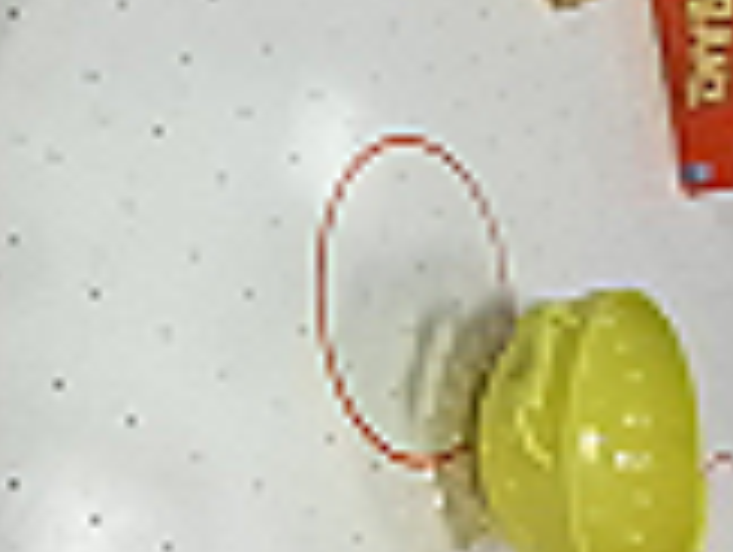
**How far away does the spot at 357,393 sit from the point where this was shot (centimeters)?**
29.3

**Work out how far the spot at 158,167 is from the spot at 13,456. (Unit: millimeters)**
90

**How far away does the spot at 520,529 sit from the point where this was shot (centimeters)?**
30.3

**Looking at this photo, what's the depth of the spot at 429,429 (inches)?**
12.8

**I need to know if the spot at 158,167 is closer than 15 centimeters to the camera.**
no

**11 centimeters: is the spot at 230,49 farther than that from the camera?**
yes

